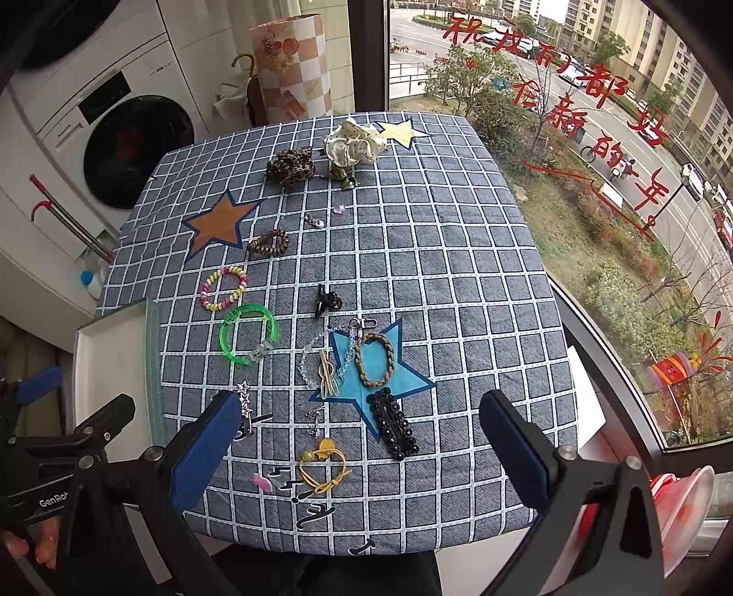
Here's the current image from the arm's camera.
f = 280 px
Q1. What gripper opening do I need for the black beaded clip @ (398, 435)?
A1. 1.2in

